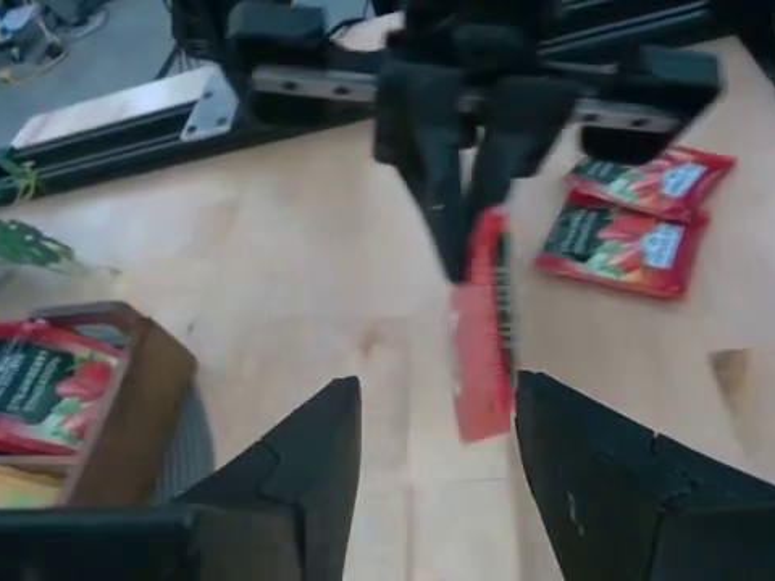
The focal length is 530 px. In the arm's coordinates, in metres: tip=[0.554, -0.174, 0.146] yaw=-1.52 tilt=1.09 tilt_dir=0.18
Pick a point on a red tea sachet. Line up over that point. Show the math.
Red tea sachet: pixel (483, 330)
Where the gripper would land: (497, 567)
Offset right in the image: about 0.011 m (measured parallel to the ground, though from here the point appears left of the landing spot)
Offset up in the image: about 0.046 m
Image right, in the arm's axes = (cos(yaw), sin(yaw)) = (cos(-1.52), sin(-1.52)) = (0.051, -0.999)
Image up, in the arm's axes = (-sin(yaw), cos(yaw)) = (0.999, 0.051)
Move = offset right * image right + offset up * image up = 0.011 * (0.051, -0.999) + 0.046 * (0.999, 0.051) = (0.047, -0.009) m
New position = tip + move = (0.554, -0.174) + (0.047, -0.009) = (0.601, -0.183) m
Distance to move = sqrt(0.047^2 + (-0.009)^2) = 0.048 m
Lined up already (within 0.02 m)? 0.048 >= 0.02, so no
